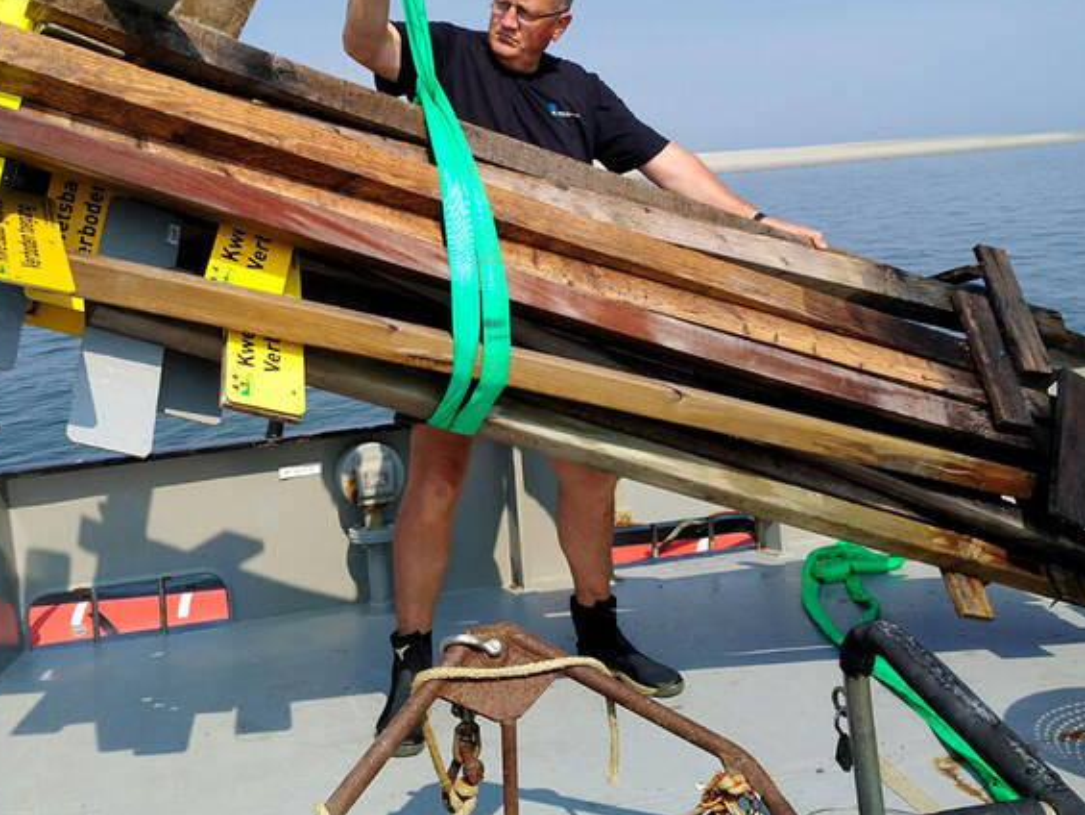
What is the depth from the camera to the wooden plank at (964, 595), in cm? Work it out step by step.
Edges: (941, 571), (993, 620)
Actual size across the view ~ 24.4 cm
Size in the image = sqrt((993 - 941)**2 + (620 - 571)**2) = 71 px
Focal length ~ 1080 px
Distance = focal length * actual size / size in the image = 1080 * 24.4 / 71 = 371.2 cm
